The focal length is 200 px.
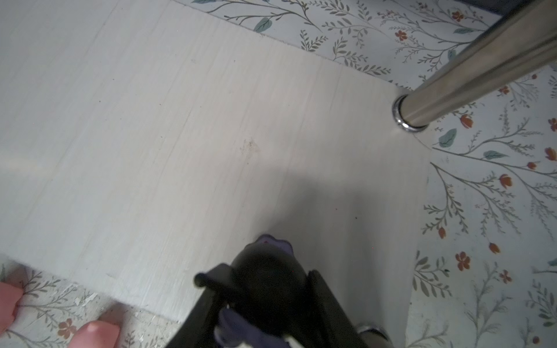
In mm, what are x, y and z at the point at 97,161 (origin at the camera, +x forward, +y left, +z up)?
(128, 112, 5)

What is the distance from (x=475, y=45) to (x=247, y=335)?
0.548 feet

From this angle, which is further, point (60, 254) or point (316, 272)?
point (60, 254)

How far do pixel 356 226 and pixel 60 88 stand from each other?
0.736 feet

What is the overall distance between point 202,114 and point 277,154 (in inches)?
2.37

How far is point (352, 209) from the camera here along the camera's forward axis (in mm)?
134

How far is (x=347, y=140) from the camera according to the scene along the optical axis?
0.475 ft

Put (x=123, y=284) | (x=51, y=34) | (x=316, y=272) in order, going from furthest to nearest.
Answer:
(x=51, y=34) → (x=123, y=284) → (x=316, y=272)

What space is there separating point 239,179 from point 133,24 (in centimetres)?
14.2

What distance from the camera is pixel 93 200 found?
12.4 cm

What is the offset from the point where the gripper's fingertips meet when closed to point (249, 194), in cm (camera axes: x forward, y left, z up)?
(3.7, 1.1, 3.5)

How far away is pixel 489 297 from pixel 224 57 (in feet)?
1.061

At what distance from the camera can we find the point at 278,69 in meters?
0.152

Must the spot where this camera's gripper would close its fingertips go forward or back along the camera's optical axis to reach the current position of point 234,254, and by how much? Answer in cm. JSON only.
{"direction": "forward", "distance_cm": 2.9}

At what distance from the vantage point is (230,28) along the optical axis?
0.515 ft

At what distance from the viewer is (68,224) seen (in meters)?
0.120

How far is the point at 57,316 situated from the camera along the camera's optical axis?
165 millimetres

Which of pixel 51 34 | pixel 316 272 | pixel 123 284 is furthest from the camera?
pixel 51 34

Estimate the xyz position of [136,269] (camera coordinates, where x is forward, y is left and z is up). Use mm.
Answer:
(118, 79, -57)

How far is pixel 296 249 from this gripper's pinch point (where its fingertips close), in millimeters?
37

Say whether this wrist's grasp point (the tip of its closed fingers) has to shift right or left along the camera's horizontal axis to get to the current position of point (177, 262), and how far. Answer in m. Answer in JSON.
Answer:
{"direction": "left", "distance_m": 0.055}

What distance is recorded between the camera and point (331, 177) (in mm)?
138

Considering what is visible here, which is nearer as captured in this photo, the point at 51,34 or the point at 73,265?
the point at 73,265

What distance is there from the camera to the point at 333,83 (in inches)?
6.04

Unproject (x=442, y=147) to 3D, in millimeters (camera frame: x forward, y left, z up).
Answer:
(223, -199, 24)
